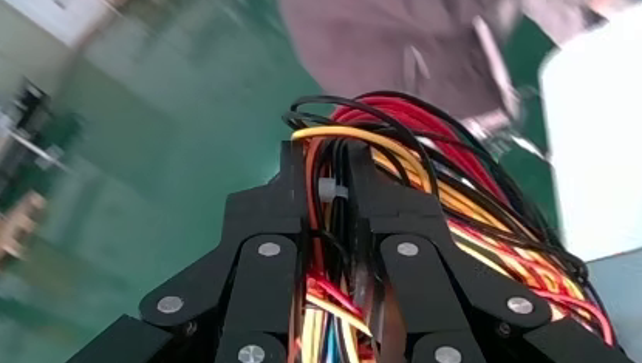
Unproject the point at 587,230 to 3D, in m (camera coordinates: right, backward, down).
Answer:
(0.345, -0.894, 0.064)

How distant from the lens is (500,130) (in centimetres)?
169.2

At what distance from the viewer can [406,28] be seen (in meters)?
1.50

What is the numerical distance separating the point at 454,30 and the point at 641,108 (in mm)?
576

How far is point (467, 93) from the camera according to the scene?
162.7 cm

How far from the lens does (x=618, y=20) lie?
1.04m

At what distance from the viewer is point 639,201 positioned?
0.86 m

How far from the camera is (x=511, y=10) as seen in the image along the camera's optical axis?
5.231 ft

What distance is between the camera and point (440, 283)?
113mm

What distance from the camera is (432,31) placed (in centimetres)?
144.6

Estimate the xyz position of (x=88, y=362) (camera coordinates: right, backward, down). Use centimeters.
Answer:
(-3.2, -9.3, 2.5)

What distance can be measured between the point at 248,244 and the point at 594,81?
39.34 inches

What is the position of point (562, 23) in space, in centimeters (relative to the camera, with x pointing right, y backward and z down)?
(56.4, -159.4, -37.2)

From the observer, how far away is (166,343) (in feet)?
0.32
